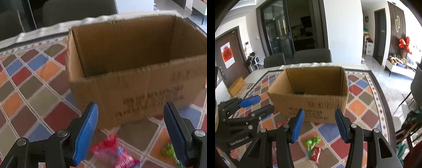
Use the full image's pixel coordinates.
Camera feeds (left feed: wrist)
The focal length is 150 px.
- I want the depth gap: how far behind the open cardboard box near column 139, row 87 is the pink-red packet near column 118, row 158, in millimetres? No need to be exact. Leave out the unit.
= 30
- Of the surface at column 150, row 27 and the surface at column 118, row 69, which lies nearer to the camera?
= surface at column 150, row 27
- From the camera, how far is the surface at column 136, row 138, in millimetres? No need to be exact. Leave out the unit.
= 261
